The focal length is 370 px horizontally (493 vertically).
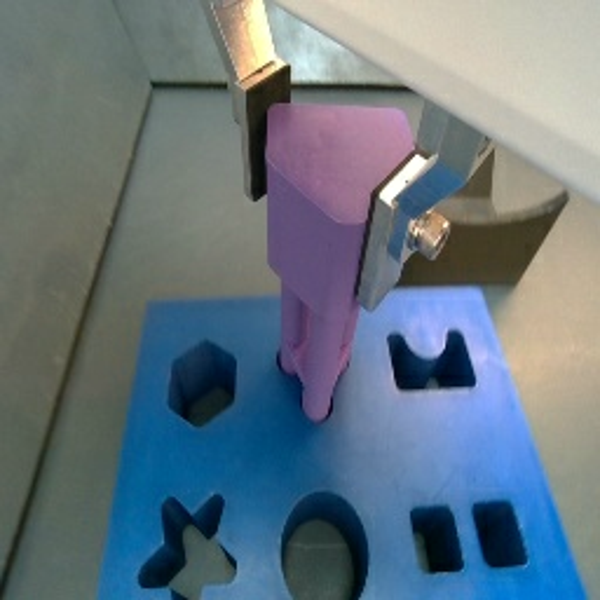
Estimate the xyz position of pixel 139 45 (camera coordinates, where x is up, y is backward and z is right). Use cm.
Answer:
(22.8, -43.0, -18.1)

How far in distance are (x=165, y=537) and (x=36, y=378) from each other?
14.6 centimetres

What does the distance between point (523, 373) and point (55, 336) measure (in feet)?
1.18

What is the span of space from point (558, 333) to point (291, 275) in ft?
0.83

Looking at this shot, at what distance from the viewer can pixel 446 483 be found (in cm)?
19.3

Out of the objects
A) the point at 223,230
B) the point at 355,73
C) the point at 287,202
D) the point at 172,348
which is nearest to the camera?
the point at 287,202

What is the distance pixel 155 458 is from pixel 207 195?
0.725 ft

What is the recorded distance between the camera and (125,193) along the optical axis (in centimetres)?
36.7

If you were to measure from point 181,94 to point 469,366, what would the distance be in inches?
15.73

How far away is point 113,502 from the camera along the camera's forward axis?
0.612 ft

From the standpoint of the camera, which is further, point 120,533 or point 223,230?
point 223,230

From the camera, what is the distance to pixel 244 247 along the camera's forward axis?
0.34m

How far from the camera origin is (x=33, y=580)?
214 millimetres

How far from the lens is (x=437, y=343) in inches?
9.13

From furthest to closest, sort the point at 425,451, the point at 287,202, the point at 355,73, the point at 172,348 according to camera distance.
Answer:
1. the point at 355,73
2. the point at 172,348
3. the point at 425,451
4. the point at 287,202

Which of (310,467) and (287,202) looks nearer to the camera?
(287,202)

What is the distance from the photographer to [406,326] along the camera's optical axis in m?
0.24

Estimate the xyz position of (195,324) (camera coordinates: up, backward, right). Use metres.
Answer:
(-0.011, -0.236, -0.063)

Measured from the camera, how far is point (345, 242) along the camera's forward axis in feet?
0.44

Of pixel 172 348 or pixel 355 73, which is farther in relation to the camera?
pixel 355 73

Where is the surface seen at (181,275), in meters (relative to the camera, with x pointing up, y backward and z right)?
(0.018, -0.319, -0.097)

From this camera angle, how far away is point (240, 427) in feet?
0.67

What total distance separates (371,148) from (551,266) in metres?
0.28
